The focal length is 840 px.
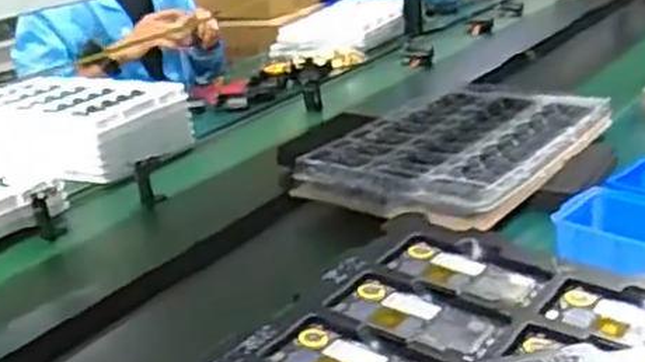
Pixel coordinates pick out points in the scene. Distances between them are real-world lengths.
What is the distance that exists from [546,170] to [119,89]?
0.802 metres

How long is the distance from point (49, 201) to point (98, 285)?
149 millimetres

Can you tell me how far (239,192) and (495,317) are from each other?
81.7 cm

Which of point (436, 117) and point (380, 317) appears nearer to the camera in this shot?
point (380, 317)

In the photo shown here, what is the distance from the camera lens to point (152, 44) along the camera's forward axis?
196.6 centimetres

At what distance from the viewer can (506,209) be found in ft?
3.581

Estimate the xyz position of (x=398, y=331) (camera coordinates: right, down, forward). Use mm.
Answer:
(58, 115, 645)

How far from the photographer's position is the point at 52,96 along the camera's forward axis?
1.594m

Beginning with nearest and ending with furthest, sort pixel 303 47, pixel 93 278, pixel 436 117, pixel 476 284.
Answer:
1. pixel 476 284
2. pixel 93 278
3. pixel 436 117
4. pixel 303 47

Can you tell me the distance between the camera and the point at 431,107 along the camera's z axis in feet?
4.890

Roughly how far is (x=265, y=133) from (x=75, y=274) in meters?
0.556

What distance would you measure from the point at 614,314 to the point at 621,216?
462mm

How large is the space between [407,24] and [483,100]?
0.900 meters

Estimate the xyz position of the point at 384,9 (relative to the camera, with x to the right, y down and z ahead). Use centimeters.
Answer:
(17.1, -47.3, 233.6)

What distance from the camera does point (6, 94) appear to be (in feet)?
5.474

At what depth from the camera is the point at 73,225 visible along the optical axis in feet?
4.254

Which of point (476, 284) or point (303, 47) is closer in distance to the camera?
point (476, 284)

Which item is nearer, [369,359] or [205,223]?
[369,359]

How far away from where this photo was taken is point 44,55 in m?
1.923

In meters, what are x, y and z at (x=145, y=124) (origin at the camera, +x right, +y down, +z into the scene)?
(-0.306, -0.098, 1.433)

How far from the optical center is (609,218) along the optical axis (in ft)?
3.656

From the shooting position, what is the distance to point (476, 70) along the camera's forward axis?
2064mm

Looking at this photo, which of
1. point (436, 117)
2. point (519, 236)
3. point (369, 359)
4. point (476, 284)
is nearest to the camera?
point (369, 359)
